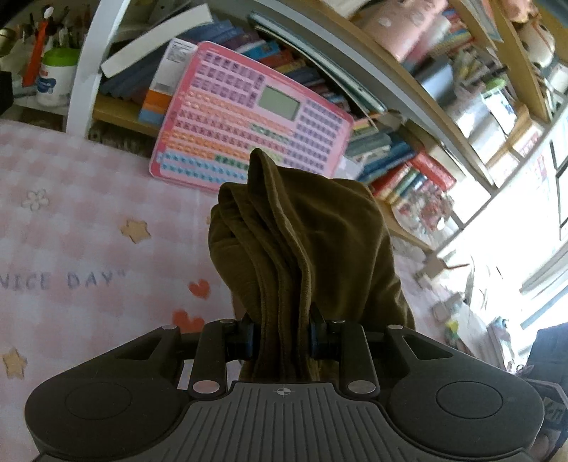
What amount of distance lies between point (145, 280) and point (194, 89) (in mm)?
261

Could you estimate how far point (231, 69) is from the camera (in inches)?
12.49

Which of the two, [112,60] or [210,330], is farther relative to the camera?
[112,60]

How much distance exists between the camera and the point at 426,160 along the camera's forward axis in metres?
0.582

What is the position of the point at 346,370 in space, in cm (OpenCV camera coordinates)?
(1.7, 3.5, 6.8)

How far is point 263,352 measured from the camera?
11.0 cm

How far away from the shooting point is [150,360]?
6.8cm

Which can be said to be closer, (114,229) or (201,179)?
(114,229)

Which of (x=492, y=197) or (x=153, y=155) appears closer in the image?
(x=153, y=155)

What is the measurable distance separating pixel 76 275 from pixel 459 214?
866mm

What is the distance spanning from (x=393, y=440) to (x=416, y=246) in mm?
787

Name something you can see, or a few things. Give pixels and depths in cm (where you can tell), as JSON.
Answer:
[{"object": "pink toy keyboard", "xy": [245, 121], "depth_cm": 36.2}, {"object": "plush toy", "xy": [536, 39]}]

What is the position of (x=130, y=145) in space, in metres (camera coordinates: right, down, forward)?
(-0.261, -0.169, 0.373)

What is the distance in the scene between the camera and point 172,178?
346 millimetres

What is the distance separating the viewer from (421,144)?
561mm

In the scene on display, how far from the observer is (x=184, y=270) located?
273 mm

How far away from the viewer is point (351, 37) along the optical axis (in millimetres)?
310

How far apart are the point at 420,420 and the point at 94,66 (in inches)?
17.52
